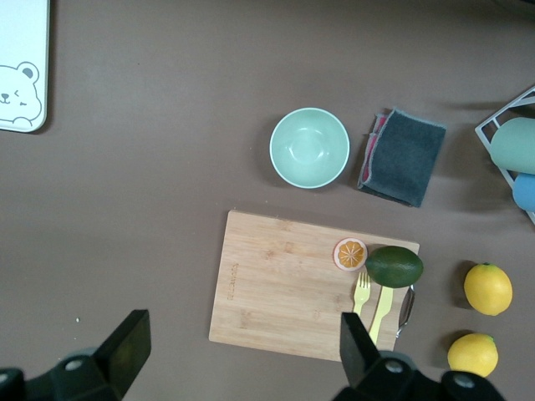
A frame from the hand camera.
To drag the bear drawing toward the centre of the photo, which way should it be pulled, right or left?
Right
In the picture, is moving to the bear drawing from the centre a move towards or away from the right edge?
Away from
